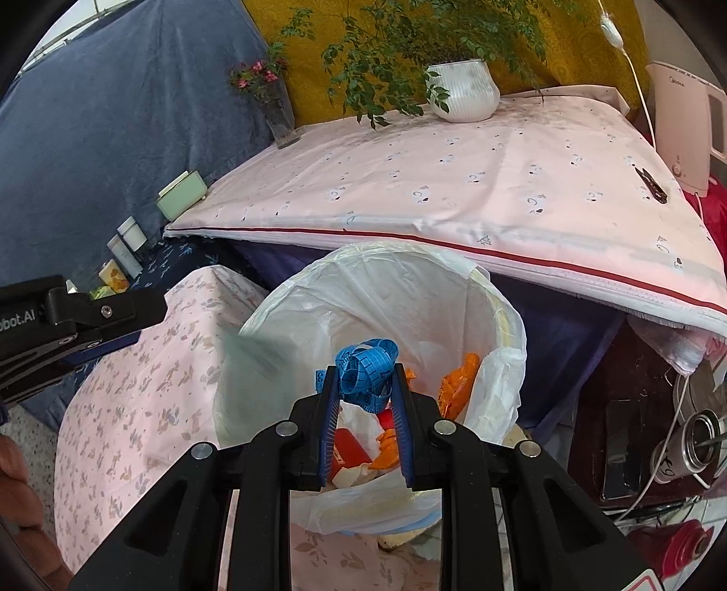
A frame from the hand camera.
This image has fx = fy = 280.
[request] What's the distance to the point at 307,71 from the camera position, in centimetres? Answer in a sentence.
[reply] The camera is separated from the point at 307,71 by 77 cm.
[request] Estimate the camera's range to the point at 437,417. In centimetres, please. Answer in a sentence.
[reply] The point at 437,417 has a depth from the camera of 9 cm.
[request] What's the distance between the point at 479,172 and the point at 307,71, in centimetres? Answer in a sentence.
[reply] From the point at 479,172 to the point at 307,71 it is 94 cm.
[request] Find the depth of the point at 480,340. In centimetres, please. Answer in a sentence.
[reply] From where the picture was taken, the point at 480,340 is about 24 cm away.
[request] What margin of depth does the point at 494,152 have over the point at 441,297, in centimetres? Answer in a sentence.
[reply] The point at 494,152 sits deeper in the scene than the point at 441,297, by 5 cm.
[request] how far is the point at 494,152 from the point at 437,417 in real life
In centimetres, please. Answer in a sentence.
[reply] The real-world distance between the point at 437,417 and the point at 494,152 is approximately 38 cm.
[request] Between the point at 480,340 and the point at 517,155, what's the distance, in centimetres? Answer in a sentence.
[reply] Between the point at 480,340 and the point at 517,155, the distance is 26 cm.
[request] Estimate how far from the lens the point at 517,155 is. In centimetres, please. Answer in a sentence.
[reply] The point at 517,155 lies at roughly 30 cm from the camera.
